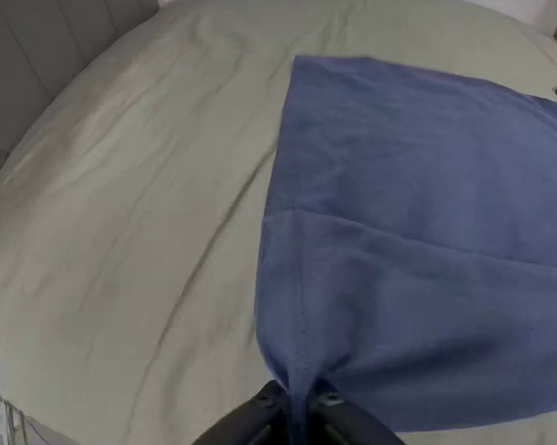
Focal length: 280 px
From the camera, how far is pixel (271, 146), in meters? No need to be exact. 0.25
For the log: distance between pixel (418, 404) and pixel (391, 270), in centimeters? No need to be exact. 8
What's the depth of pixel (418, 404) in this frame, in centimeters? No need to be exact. 12
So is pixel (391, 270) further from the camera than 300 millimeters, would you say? nope
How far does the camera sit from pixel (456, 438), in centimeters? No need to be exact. 11
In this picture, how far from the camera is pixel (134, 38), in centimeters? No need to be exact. 58
